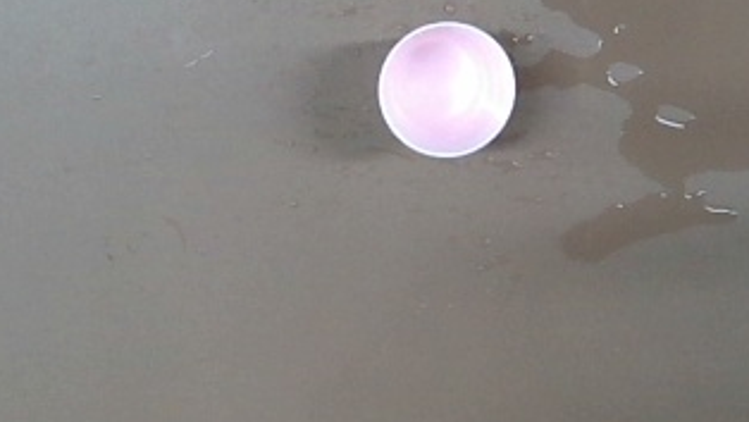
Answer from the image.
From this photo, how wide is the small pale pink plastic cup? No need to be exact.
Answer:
Somewhere near 78 mm.
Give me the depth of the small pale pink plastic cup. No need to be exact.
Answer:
Around 558 mm.
